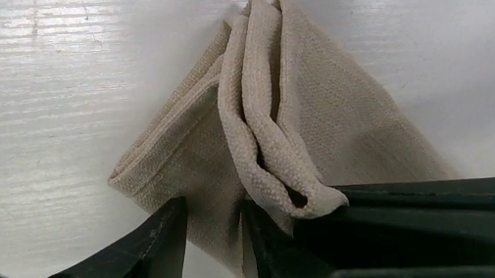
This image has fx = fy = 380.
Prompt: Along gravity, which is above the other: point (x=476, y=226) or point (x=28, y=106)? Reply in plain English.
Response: It's point (x=476, y=226).

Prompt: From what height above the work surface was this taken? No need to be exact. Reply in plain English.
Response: The camera is at 15 cm.

